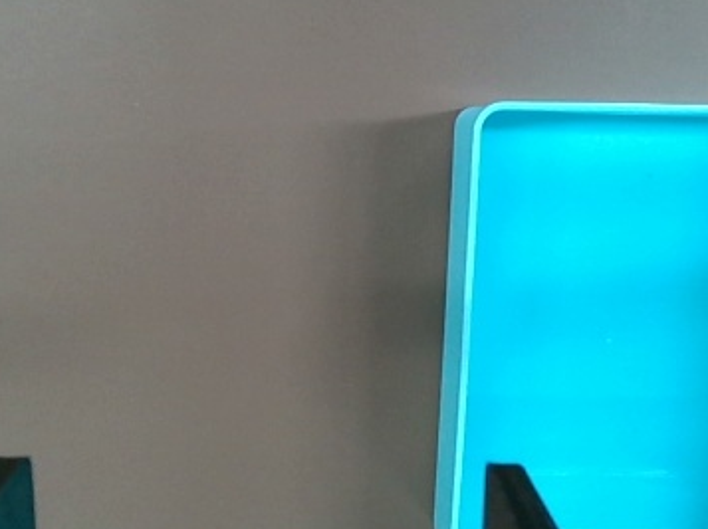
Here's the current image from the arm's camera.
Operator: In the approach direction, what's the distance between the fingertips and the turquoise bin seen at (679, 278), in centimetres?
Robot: 33.9
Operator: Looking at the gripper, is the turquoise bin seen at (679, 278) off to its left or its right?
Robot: right
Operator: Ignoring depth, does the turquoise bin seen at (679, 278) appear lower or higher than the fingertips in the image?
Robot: higher
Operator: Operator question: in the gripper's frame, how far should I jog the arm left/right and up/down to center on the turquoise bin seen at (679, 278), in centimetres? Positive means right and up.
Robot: [25.5, -3.1]
